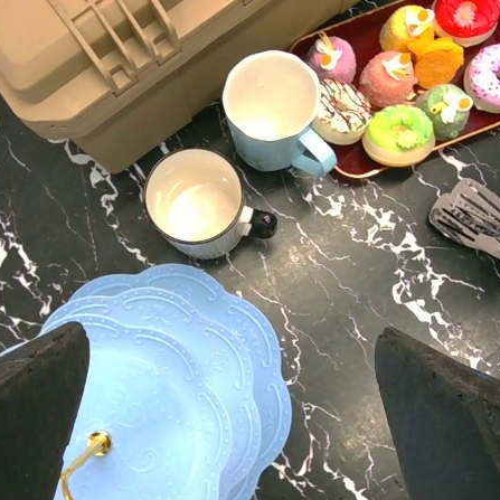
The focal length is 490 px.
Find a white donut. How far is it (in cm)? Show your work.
Pixel: (342, 116)
Opposite edges: (338, 145), (348, 84)
Size in the image = √((348 - 338)² + (145 - 84)²) = 62 px
Physical size ≈ 6.5 cm
Distance = focal length · physical size / size in the image = 490 · 6.5 / 62 = 51.4 cm
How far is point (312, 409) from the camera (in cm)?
48.2
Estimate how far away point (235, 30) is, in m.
0.419
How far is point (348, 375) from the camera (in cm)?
48.4
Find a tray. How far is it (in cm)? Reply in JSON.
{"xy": [359, 30], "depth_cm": 52.3}
